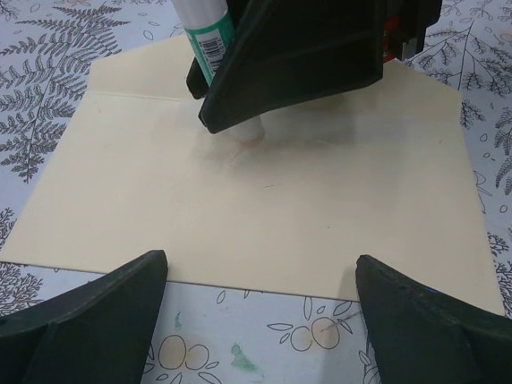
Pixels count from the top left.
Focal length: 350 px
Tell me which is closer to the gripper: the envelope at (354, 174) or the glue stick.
envelope
